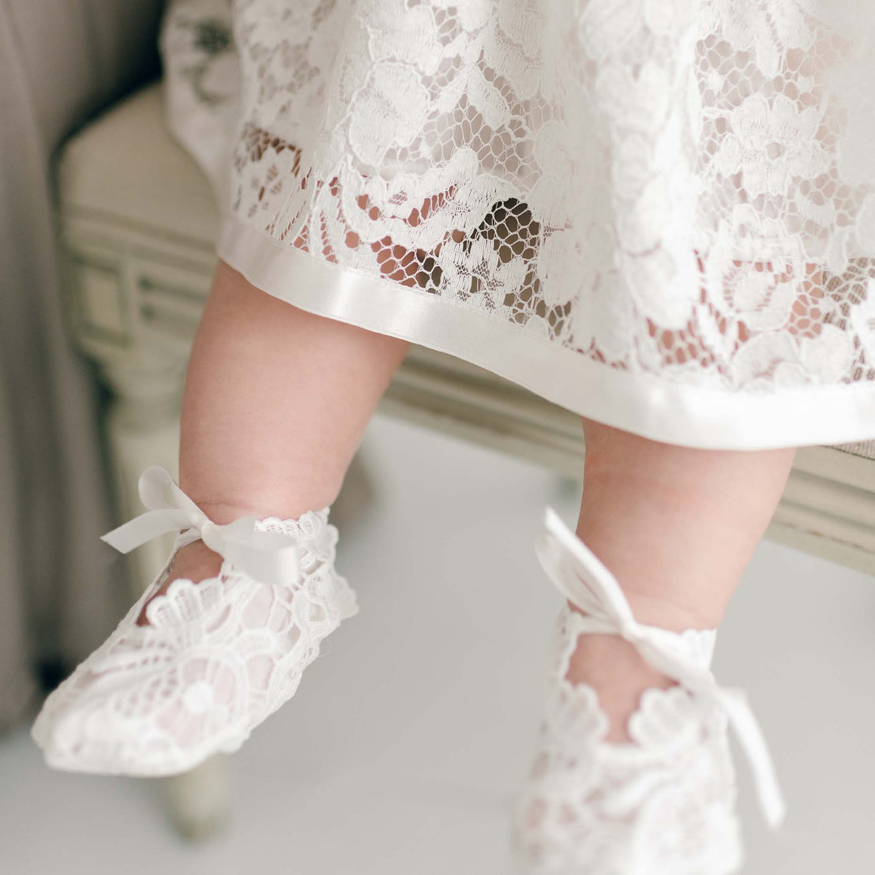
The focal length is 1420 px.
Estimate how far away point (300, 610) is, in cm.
41.5
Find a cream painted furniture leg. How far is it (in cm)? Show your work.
Pixel: (145, 435)
Edge pixels: (114, 247), (202, 837)
Apparent size = sqrt((202 - 114)^2 + (837 - 247)^2) = 597 px
Actual size ≈ 24.6 cm
Depth = focal length * actual size / apparent size = 1420 * 24.6 / 597 = 58.5 cm
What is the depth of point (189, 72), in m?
0.542
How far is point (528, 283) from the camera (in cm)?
42.8
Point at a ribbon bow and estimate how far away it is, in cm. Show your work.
Pixel: (653, 647)
Edge pixels: (545, 518), (784, 812)
Apparent size = sqrt((784 - 545)^2 + (812 - 518)^2) = 379 px
Actual size ≈ 10.2 cm
Depth = focal length * actual size / apparent size = 1420 * 10.2 / 379 = 38.2 cm
